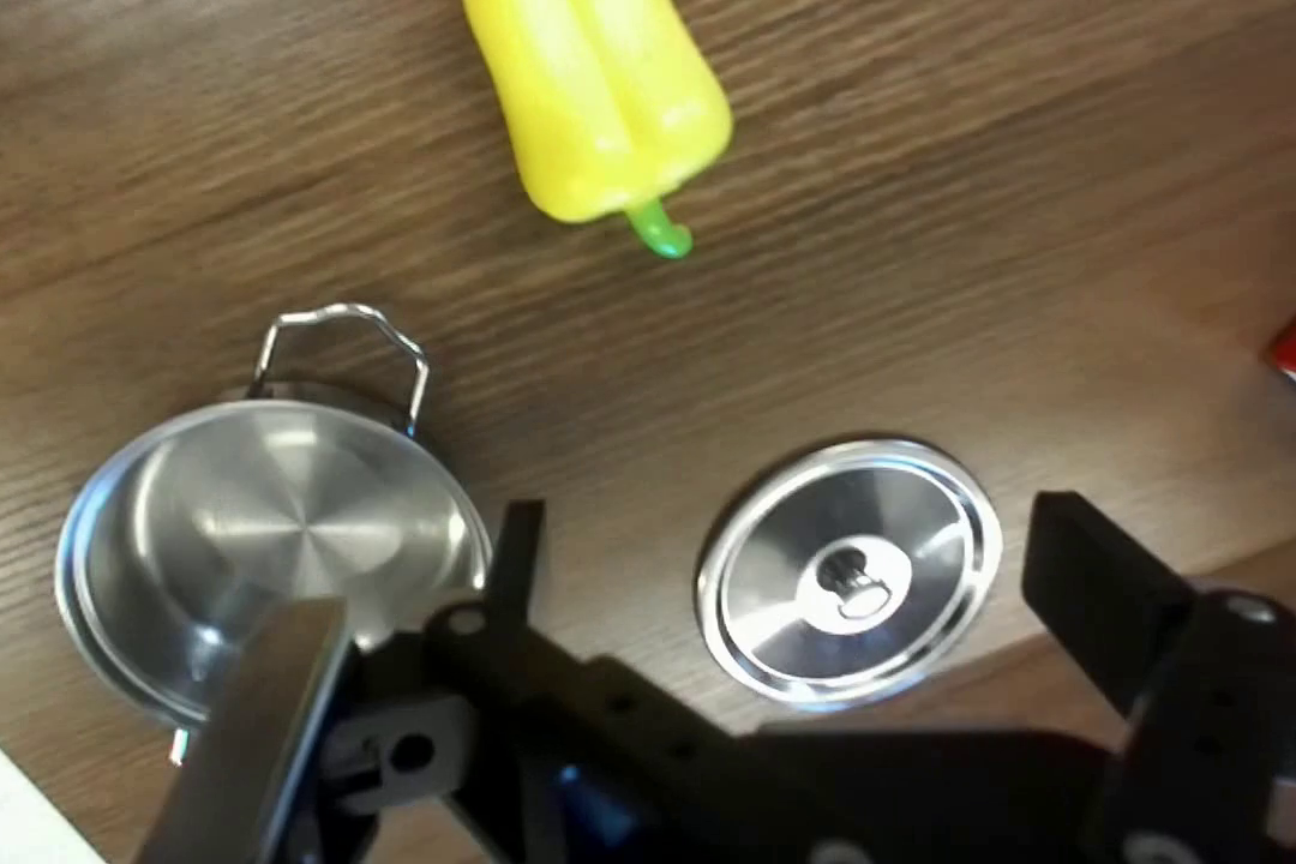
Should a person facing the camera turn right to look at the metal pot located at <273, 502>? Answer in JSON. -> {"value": "yes"}
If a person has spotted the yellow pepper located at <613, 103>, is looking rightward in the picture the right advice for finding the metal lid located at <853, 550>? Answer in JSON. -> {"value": "yes"}
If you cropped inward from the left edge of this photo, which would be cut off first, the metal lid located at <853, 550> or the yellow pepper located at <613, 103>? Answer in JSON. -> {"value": "the yellow pepper"}
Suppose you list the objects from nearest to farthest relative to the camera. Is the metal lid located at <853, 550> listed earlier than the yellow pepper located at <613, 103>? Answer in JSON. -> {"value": "no"}
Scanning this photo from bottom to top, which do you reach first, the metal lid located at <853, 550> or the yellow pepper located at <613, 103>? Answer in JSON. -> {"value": "the metal lid"}
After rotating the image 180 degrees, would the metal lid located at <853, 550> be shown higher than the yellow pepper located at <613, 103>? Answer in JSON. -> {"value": "yes"}
